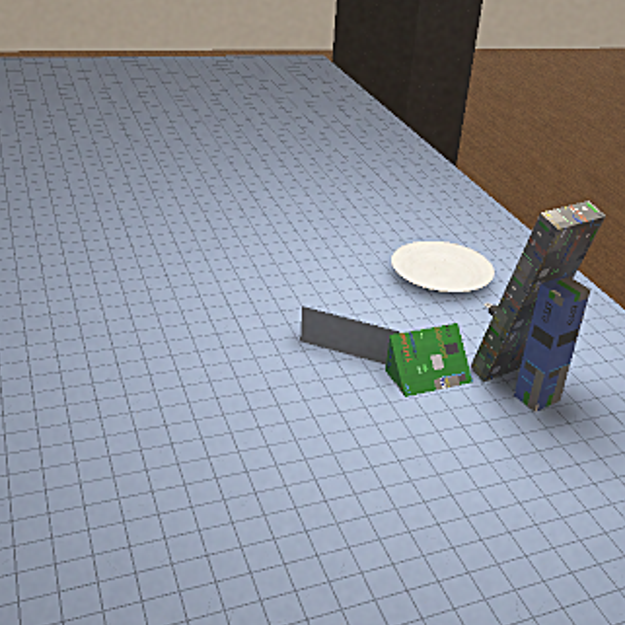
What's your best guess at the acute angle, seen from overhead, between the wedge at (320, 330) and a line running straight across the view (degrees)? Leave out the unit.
22
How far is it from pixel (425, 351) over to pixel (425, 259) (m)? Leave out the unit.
0.295
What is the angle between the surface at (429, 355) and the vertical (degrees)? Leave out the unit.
46
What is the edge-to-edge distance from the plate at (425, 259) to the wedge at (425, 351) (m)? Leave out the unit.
0.135
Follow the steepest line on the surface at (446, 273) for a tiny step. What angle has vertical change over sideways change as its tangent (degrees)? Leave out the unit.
0
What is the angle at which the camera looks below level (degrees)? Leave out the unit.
32
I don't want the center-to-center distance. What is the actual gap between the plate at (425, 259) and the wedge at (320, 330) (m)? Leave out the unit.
0.120
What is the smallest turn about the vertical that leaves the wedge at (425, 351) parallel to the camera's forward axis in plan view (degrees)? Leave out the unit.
66
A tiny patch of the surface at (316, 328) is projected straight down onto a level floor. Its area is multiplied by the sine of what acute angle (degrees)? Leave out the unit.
0
